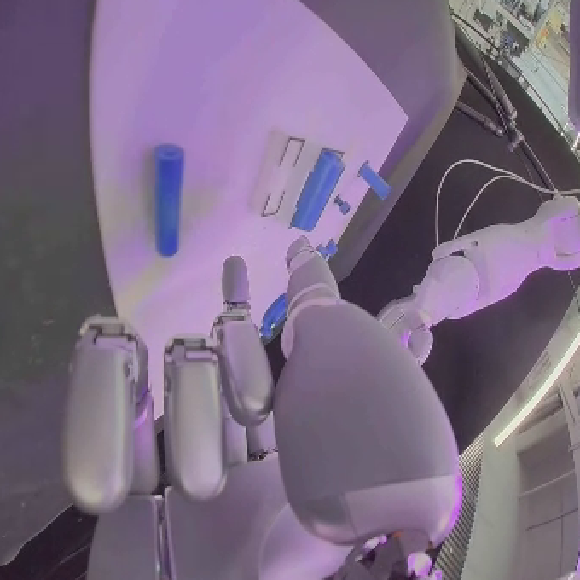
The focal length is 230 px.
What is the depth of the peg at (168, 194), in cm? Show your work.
Physical span ≈ 4.9 cm
Edge pixels: (168, 145), (168, 256)
Span in the image = 256 - 145 = 111 px
Distance from the camera = focal length * physical span / span in the image = 230 * 4.9 / 111 = 10.2 cm
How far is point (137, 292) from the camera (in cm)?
13.9
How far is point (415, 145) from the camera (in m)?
0.398
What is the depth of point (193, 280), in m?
0.179
